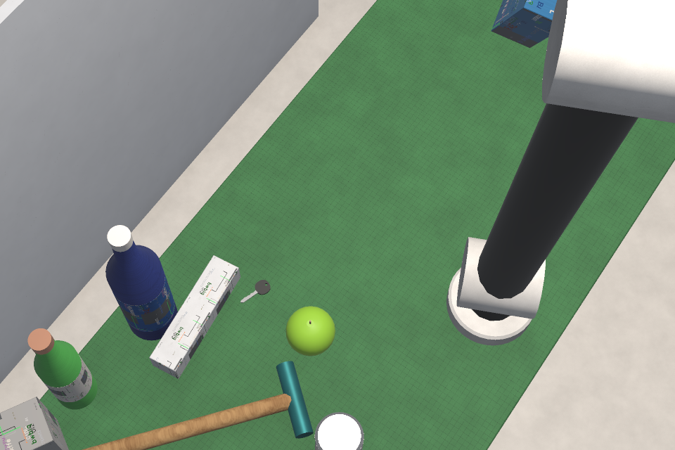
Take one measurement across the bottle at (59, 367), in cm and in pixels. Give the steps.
Physical size: about 5.7 cm
Edge pixels: (42, 380), (78, 355)
Apparent size = sqrt((78 - 42)^2 + (380 - 355)^2) = 44 px
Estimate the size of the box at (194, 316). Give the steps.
Physical size: about 18.9 cm
Edge pixels: (162, 370), (228, 262)
Apparent size = sqrt((228 - 162)^2 + (370 - 262)^2) = 127 px
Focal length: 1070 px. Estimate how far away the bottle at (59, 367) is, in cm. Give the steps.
Distance from the camera = focal length * physical size / apparent size = 1070 * 5.7 / 44 = 138.6 cm
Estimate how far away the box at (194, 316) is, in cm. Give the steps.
Distance from the camera = focal length * physical size / apparent size = 1070 * 18.9 / 127 = 159.2 cm
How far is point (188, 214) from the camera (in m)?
2.373
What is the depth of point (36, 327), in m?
2.207
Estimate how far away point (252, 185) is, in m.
1.725
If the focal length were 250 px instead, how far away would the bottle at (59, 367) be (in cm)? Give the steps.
Distance from the camera = focal length * physical size / apparent size = 250 * 5.7 / 44 = 32.4 cm
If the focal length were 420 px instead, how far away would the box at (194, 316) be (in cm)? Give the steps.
Distance from the camera = focal length * physical size / apparent size = 420 * 18.9 / 127 = 62.5 cm
